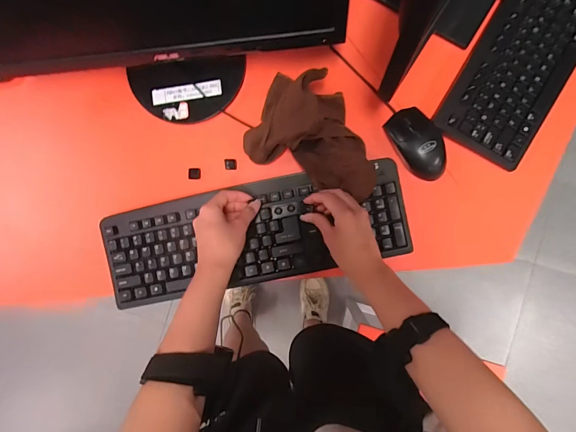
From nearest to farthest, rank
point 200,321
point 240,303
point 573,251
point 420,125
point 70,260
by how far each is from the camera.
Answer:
point 200,321, point 420,125, point 240,303, point 573,251, point 70,260

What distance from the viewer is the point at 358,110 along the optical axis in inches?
20.64

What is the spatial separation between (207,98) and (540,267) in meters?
1.369

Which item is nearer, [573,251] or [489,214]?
[489,214]

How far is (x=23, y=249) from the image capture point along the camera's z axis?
1.593 m

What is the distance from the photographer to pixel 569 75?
1.656 ft

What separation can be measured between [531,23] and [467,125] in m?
0.179

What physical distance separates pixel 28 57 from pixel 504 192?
0.719 m

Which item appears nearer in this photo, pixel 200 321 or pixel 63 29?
pixel 200 321

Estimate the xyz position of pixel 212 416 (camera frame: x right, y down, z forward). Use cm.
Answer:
(-10.2, 27.0, 46.6)

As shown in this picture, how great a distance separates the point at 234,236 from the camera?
40.6 cm

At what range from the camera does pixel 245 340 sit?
0.907m

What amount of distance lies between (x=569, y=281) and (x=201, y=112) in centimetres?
145.6

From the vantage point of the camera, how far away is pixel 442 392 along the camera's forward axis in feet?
1.008

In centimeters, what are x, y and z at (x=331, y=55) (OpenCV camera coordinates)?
(6.6, -24.4, 52.7)

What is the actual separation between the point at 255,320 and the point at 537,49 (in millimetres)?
1140

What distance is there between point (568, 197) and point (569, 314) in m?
0.459

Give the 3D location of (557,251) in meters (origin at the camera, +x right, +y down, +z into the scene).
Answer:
(1.130, 0.149, 1.453)

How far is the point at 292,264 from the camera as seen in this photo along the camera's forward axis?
50.0 cm

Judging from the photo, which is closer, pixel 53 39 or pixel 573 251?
pixel 53 39

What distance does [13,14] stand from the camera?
47.4 centimetres

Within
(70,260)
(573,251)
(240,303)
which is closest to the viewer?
(240,303)

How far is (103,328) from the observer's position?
1.966 metres
